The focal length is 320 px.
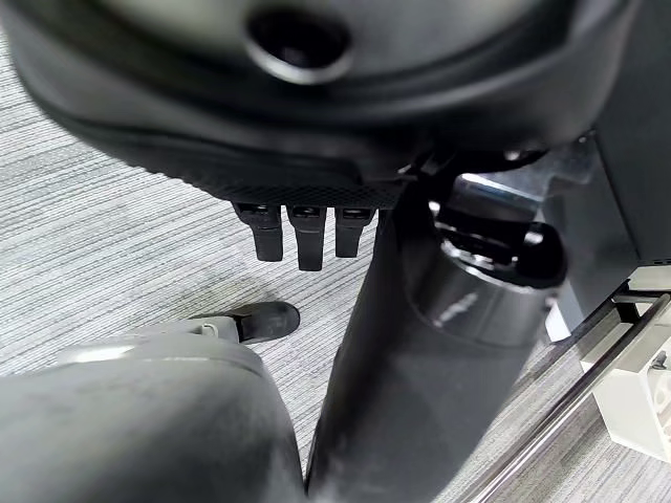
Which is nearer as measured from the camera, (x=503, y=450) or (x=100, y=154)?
(x=100, y=154)

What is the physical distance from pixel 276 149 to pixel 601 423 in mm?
1228

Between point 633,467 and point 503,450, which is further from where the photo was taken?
point 633,467

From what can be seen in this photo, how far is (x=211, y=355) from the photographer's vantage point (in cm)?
13.1

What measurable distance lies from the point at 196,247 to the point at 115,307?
0.491ft

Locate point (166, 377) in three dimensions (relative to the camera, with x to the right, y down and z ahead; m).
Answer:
(-0.041, 0.025, 0.070)

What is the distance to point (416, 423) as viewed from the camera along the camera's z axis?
75 mm

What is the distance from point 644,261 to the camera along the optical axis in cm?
75.6

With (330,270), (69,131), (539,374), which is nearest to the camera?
(69,131)

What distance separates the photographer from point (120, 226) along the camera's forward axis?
50.6 cm

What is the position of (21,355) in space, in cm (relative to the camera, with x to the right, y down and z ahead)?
(-48.3, 13.5, 46.0)

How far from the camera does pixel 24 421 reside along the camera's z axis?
0.165 ft

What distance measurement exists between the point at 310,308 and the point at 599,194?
0.666 metres

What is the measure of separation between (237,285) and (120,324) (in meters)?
0.183

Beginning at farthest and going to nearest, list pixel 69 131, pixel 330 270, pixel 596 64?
pixel 330 270, pixel 69 131, pixel 596 64

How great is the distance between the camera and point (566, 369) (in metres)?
0.865

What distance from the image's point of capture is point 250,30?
4.5cm

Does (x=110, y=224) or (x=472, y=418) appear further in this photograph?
(x=110, y=224)

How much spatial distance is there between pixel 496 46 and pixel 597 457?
1.244 m

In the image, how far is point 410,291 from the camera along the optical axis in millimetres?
65

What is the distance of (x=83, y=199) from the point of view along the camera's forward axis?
490 mm

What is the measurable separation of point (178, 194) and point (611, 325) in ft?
3.628

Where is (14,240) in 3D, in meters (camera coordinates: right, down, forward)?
(-0.490, -0.034, 0.457)
